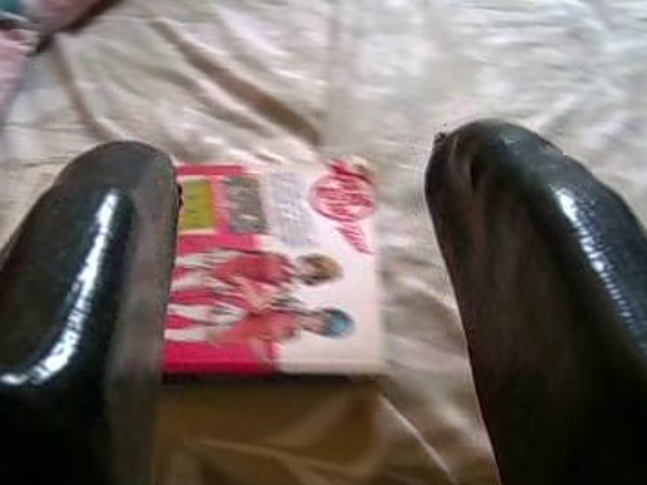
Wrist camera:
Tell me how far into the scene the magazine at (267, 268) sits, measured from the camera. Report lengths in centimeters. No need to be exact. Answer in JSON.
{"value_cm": 40}

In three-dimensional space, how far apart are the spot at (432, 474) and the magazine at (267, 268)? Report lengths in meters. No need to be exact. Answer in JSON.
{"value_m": 0.14}

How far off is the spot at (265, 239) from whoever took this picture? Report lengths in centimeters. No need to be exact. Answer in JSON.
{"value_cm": 41}

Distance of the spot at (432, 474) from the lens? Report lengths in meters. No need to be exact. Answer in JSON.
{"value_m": 0.35}

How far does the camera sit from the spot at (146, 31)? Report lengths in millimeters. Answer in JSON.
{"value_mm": 588}

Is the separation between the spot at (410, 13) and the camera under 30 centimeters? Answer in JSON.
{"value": false}

